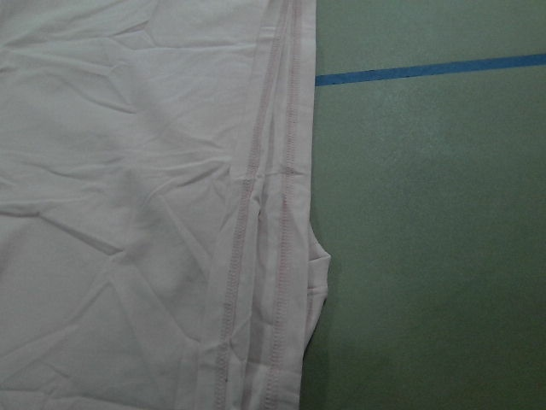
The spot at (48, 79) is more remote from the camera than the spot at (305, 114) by 4.9 cm.
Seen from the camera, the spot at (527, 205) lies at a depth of 24.6 cm.
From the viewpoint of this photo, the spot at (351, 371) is 22.0 cm away.
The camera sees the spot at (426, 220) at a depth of 25.0 cm.
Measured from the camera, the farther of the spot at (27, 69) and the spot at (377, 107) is the spot at (27, 69).
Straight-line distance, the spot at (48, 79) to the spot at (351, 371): 33.4 cm.
